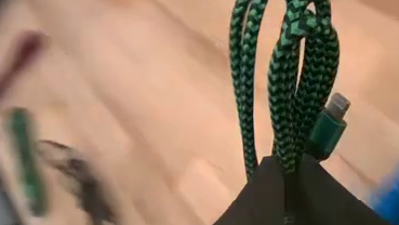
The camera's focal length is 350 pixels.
Tell me if point <75, 155> is farther away than point <340, 87>.

Yes.

What's the distance to point <5, 219> from the camera position?

Looks like 52.1 cm.

Based on this photo, what's the distance between point <119, 28> and point <5, 219>?

Estimated: 30.8 cm.

